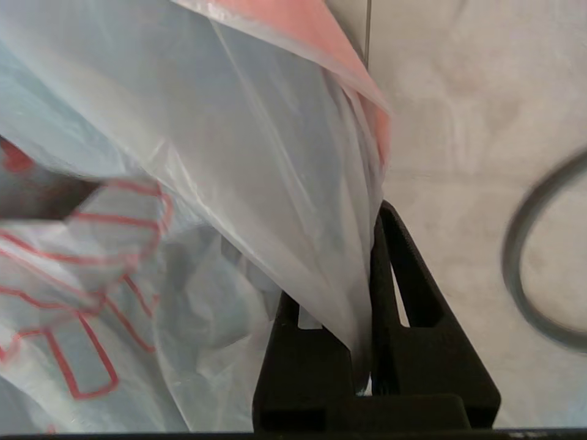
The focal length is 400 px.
How far back from the lens is the point at (561, 412)? Measure in mm. Answer in a sentence.
Answer:
The depth is 493 mm.
Give me the range from the camera to the point at (433, 90). Measure in mm. Answer in a sentence.
Answer:
I'd say 341 mm.
Can you measure the point at (401, 134) to the point at (463, 141)? Measure in mm. Tell me briefly.
Answer:
59 mm
What distance separates the point at (463, 141) from the camera? Measure in mm. Tell me briefly.
Answer:
Maybe 358 mm.
Now find how far the point at (421, 74) is from the point at (502, 46). Measure in mm. Tell me briefly.
Answer:
Close to 68 mm.
